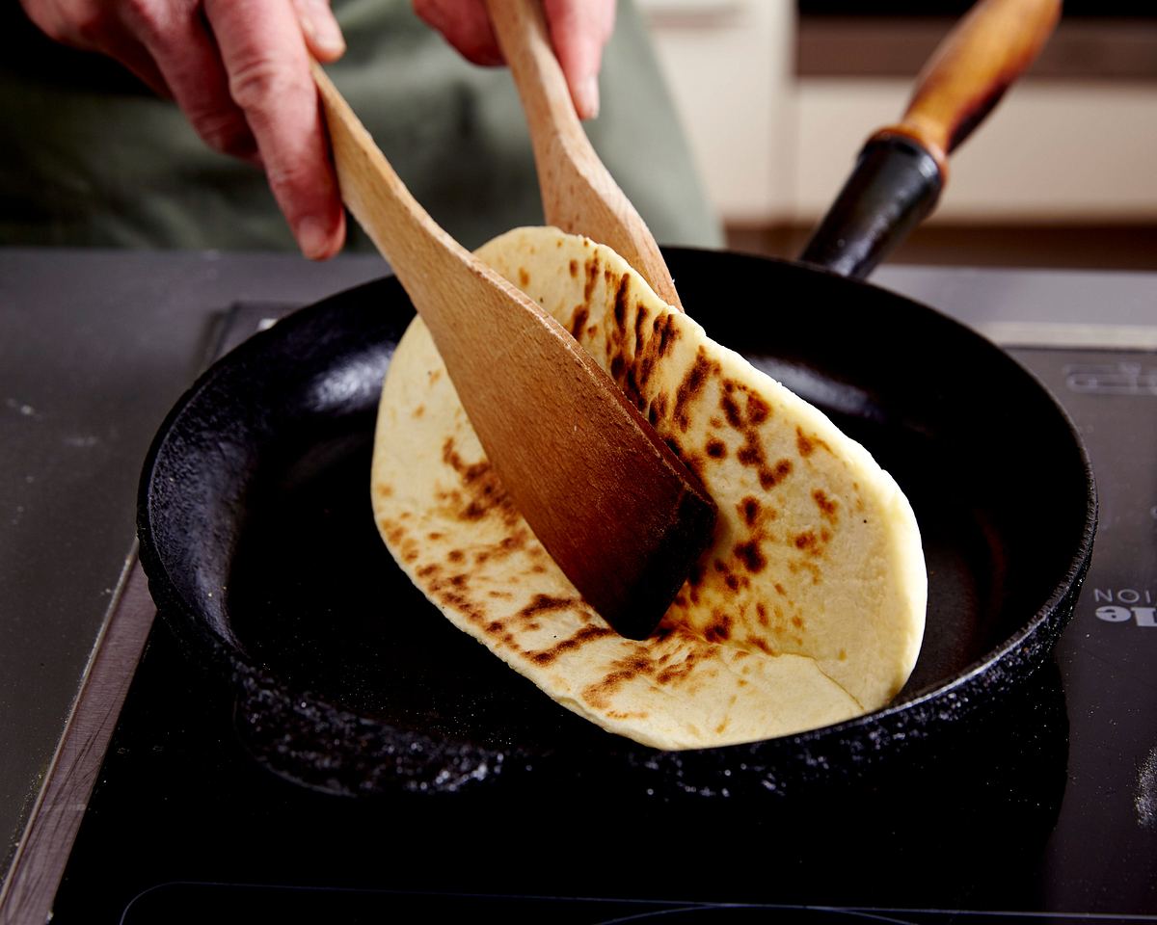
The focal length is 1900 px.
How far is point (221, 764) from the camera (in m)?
0.540
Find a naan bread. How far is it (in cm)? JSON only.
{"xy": [756, 579], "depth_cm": 54.5}
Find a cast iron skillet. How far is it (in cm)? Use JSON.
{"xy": [465, 707], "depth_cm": 55.4}
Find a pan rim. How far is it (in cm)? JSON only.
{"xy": [818, 733], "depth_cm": 46.5}
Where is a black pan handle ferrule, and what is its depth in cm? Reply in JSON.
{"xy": [875, 206], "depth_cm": 68.4}
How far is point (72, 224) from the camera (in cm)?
89.7
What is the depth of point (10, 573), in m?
0.621
